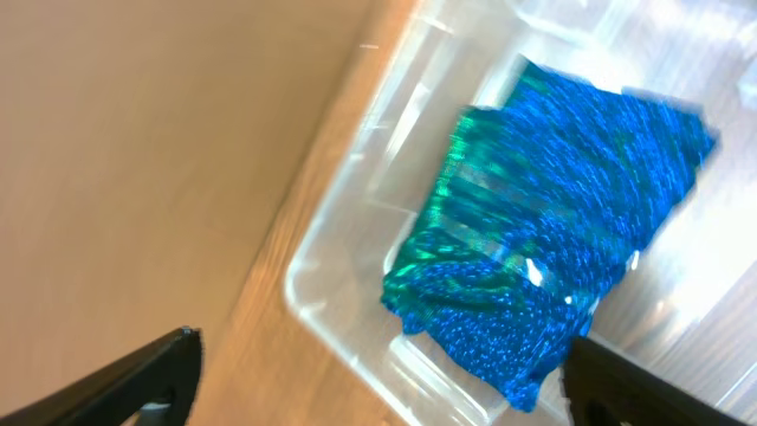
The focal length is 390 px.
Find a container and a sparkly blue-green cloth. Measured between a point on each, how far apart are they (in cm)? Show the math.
Container: pixel (671, 47), depth ≈ 29.3 cm
Sparkly blue-green cloth: pixel (569, 172), depth ≈ 28.3 cm
Difference in the image plane ≈ 12.8 cm
Depth difference = 29.3 - 28.3 = 1.0 cm
Distance = √(difference in the image plane² + depth difference²) = √(12.8² + 1.0²) = 12.8 cm
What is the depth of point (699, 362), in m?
0.283
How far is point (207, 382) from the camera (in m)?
0.567
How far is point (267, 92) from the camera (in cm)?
38.6
